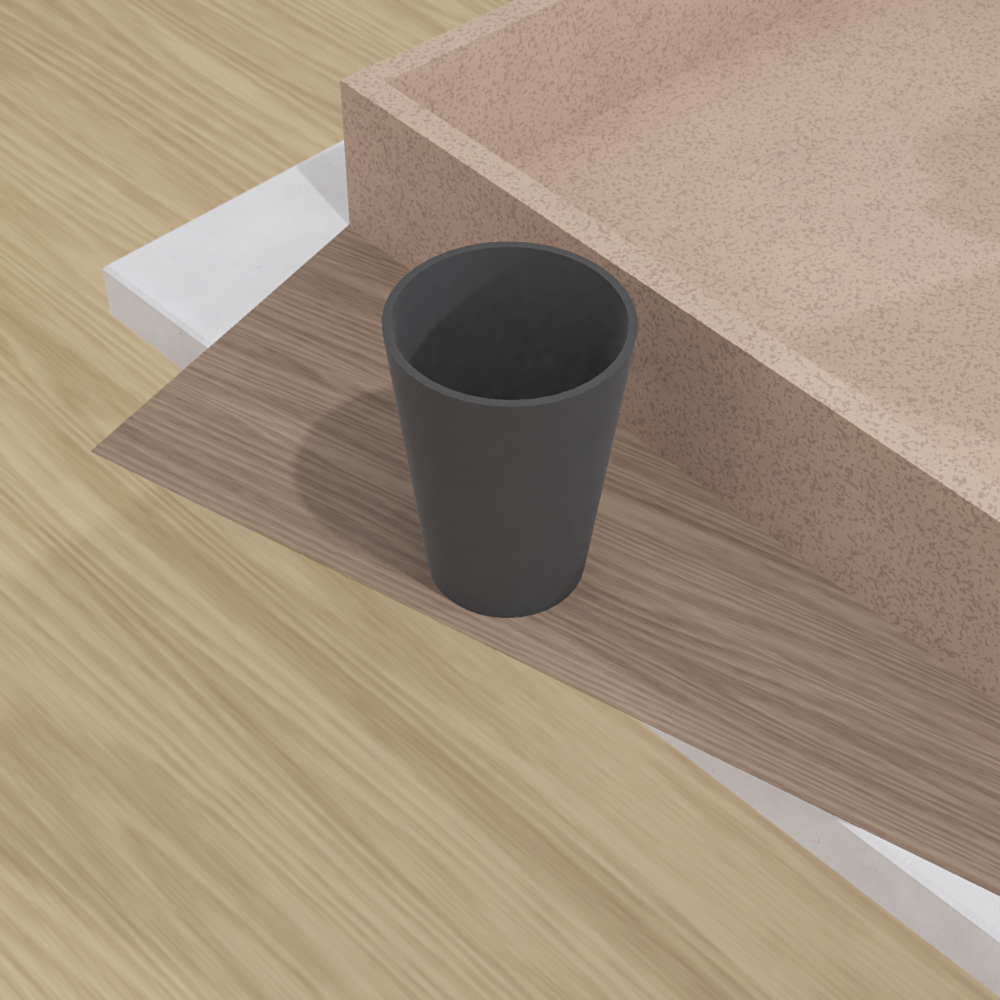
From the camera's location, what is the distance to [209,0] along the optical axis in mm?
2199

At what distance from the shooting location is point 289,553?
5.086ft

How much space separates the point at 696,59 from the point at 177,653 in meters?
0.78

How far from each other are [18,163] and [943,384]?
4.793 ft

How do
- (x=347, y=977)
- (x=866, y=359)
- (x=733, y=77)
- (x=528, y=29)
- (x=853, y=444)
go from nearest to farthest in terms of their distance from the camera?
1. (x=853, y=444)
2. (x=866, y=359)
3. (x=528, y=29)
4. (x=733, y=77)
5. (x=347, y=977)

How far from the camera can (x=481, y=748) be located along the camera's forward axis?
55.33 inches

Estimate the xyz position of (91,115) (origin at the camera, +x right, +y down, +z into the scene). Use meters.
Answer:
(-0.464, -0.436, 2.021)

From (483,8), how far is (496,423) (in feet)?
5.71

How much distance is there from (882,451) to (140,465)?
0.925ft

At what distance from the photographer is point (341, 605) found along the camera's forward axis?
4.950 ft

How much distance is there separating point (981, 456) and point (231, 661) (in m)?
0.89

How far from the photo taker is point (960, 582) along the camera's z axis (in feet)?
1.95

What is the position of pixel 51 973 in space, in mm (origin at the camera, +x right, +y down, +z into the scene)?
(-319, 336, 1265)

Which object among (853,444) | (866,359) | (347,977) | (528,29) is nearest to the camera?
(853,444)

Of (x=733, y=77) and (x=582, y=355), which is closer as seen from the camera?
(x=582, y=355)

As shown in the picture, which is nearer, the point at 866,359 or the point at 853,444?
the point at 853,444

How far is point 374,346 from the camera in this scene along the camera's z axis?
2.415 ft

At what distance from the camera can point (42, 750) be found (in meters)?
1.40

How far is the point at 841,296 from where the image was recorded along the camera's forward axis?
756mm

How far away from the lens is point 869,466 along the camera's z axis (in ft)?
1.97

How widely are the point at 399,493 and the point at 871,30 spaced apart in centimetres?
40.1

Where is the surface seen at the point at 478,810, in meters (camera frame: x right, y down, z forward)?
(-0.016, 0.238, 1.365)
